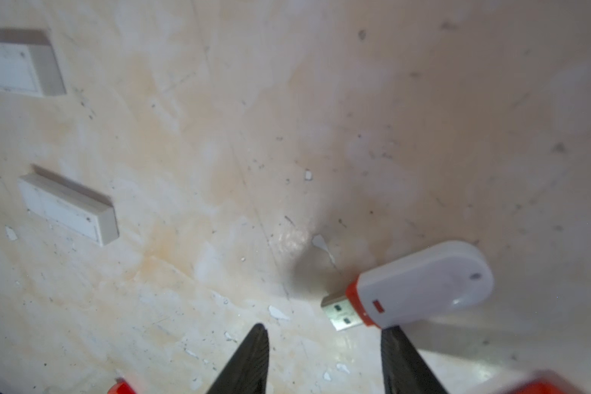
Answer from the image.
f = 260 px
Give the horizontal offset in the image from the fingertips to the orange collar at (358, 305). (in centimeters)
right: 1.2 cm
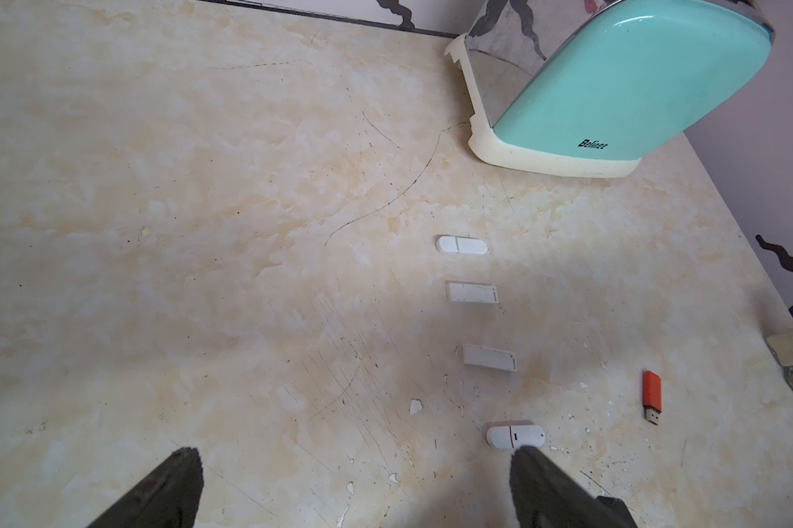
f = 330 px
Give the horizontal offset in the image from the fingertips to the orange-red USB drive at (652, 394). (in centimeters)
right: 33.0 cm
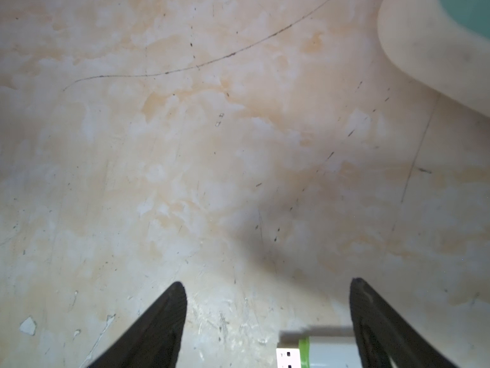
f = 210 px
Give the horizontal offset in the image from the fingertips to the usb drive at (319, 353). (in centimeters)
right: 2.7 cm
